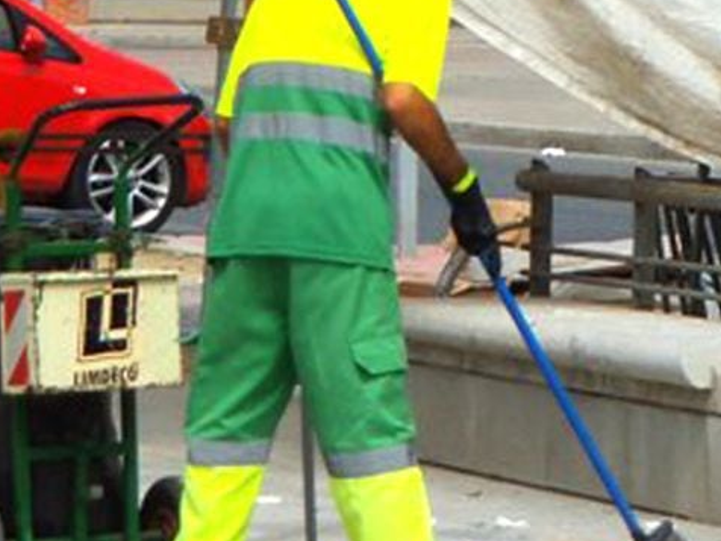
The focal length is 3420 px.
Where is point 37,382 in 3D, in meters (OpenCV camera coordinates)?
(-0.80, 0.28, 8.50)

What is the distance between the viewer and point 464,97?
3391 cm

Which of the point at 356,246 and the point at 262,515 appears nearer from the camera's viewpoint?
the point at 356,246

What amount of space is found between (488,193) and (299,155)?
50.9 ft

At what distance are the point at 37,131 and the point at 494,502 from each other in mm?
2560

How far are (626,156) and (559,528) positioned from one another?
9215 millimetres

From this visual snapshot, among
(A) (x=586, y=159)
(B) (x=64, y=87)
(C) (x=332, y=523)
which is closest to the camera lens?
(C) (x=332, y=523)

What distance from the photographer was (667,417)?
10233 millimetres

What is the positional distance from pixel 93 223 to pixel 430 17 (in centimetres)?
163

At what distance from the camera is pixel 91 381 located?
339 inches

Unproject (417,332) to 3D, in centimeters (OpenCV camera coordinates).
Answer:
(19, 21, 1132)

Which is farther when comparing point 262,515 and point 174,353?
point 262,515

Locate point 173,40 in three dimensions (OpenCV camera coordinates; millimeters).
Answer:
(-2394, -2946, 43737)

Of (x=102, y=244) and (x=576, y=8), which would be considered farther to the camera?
(x=576, y=8)

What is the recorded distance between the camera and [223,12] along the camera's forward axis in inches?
511

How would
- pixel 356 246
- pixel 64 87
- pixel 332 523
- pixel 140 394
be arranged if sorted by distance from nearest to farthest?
pixel 356 246
pixel 332 523
pixel 140 394
pixel 64 87

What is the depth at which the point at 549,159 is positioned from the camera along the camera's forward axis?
2231 cm

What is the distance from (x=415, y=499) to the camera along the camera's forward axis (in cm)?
773

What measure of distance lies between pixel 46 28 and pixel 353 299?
1247cm

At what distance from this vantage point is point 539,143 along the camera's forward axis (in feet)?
69.0

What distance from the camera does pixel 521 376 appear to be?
10832mm

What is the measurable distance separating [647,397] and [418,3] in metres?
2.85

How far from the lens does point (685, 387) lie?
10.1 meters
